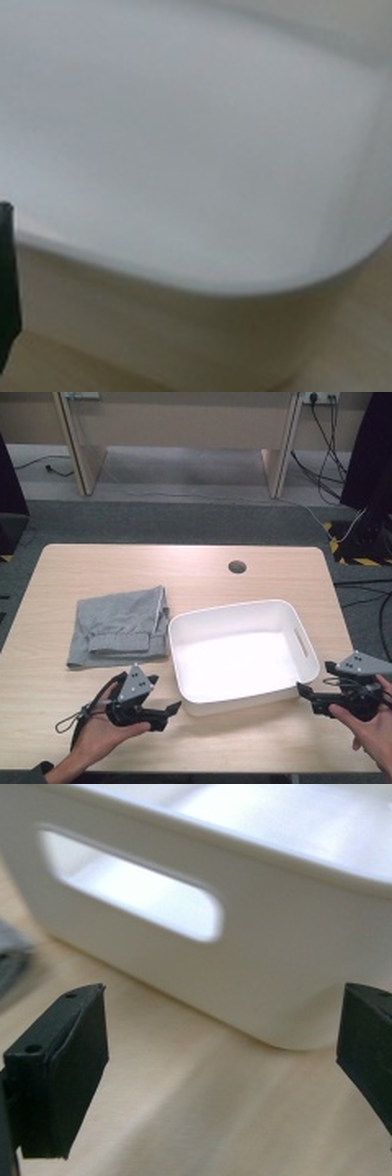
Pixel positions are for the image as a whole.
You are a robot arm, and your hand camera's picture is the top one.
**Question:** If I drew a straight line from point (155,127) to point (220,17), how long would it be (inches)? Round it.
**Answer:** 3 inches

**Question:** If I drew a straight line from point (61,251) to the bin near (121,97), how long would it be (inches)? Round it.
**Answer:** 6 inches

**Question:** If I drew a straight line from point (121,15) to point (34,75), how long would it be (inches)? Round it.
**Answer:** 2 inches

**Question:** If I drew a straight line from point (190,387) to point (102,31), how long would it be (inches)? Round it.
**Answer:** 7 inches

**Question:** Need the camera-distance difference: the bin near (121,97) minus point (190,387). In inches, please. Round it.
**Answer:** 3 inches

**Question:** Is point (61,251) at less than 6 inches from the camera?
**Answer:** Yes

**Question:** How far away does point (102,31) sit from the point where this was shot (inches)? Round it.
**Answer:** 11 inches

